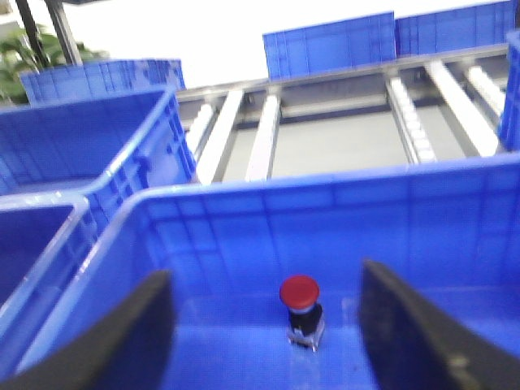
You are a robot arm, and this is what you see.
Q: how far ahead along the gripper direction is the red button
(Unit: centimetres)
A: approximately 23.5 cm
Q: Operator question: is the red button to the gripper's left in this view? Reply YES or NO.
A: NO
